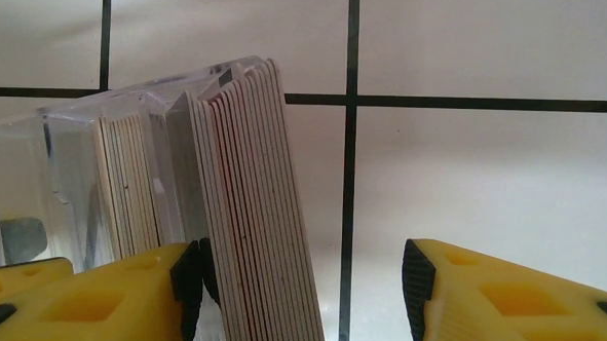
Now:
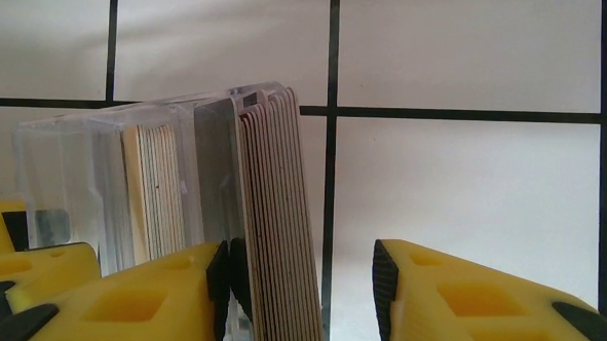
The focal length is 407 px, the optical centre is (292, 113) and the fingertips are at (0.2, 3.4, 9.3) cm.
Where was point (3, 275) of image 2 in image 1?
out of view
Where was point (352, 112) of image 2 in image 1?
[374, 101]
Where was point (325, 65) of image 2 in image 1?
[343, 48]
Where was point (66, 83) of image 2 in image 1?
[56, 71]
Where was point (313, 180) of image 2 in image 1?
[331, 176]
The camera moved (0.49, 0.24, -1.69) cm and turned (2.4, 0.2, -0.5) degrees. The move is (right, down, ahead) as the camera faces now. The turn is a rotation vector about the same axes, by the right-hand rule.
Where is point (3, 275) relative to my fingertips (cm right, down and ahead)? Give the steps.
Same point in image 1: out of view, so can't triangulate
Depth ≈ 12.0 cm
Right of the camera = (x − centre x) × depth / focal length = (3 − 292) × 12.0 / 407 = -8.5 cm
Down from the camera = (y − centre y) × depth / focal length = (275 − 113) × 12.0 / 407 = 4.8 cm
Offset = (right, down, depth) − fingertips = (-8.5, 4.8, 12.0) − (0.2, 3.4, 9.3) = (-8.7, 1.4, 2.7) cm
If I closed now, would that point be between the fingertips? no
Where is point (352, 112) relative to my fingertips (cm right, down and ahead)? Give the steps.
Same point in image 1: (374, 101)
Lens distortion: small
Corrected for the turn = (374, 101) rotated by (-2.4, -0.2, 0.5) degrees = (373, 119)
Disparity in x = 373 − 352 = 21 px
Pixels from centre = 373 − 292 = 81 px
Depth = (focal length × move right − pixels from centre × move ahead) / disparity = (407 × 0.49 − 81 × (-1.69)) / 21 = (199.43 − (-136.89)) / 21 = 336.32 / 21 = 16.0 cm
Right of the camera = (x − centre x) × depth / focal length = (352 − 292) × 16.0 / 407 = 2.4 cm
Down from the camera = (y − centre y) × depth / focal length = (112 − 113) × 16.0 / 407 = 0.0 cm
Offset = (right, down, depth) − fingertips = (2.4, 0.0, 16.0) − (0.2, 3.4, 9.3) = (2.2, -3.4, 6.7) cm
If I closed now, would that point be between the fingertips? no
